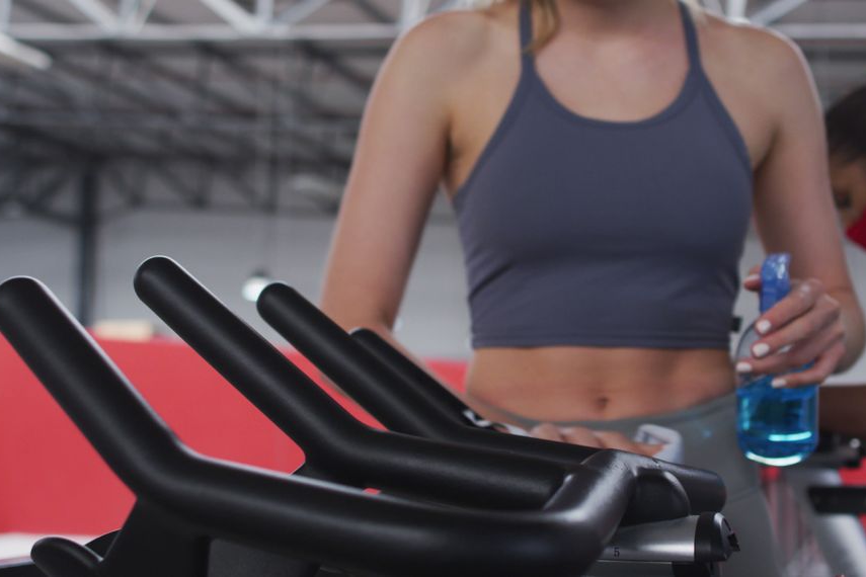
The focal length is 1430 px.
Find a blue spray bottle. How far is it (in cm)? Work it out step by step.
Pixel: (768, 404)
Opposite edges: (768, 256), (779, 466)
Apparent size = sqrt((779 - 768)**2 + (466 - 256)**2) = 210 px
True size ~ 18.3 cm
Depth = focal length * true size / apparent size = 1430 * 18.3 / 210 = 124.6 cm
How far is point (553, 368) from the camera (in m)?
1.265
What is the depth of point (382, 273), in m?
1.297
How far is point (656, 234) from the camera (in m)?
1.248
